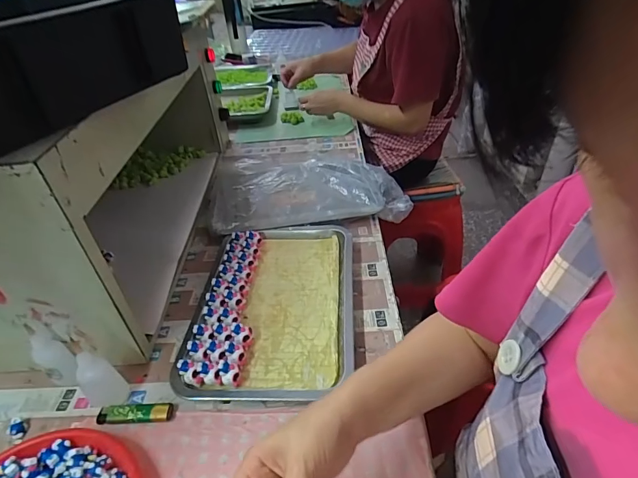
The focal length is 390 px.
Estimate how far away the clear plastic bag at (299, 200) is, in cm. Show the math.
Endpoints: (212, 215), (411, 201)
Actual size ≈ 39.6 cm
Size in the image = √((411 - 212)² + (215 - 201)²) = 199 px
Depth = focal length · actual size / size in the image = 390 · 39.6 / 199 = 77.6 cm
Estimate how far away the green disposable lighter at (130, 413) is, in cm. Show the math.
Endpoints: (96, 415), (174, 412)
Actual size ≈ 8.7 cm
Size in the image = √((174 - 96)² + (415 - 412)²) = 78 px
Depth = focal length · actual size / size in the image = 390 · 8.7 / 78 = 43.5 cm
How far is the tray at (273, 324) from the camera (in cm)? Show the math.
Endpoints: (171, 368), (354, 368)
Actual size ≈ 25.9 cm
Size in the image = 354 - 171 = 183 px
Depth = focal length · actual size / size in the image = 390 · 25.9 / 183 = 55.2 cm
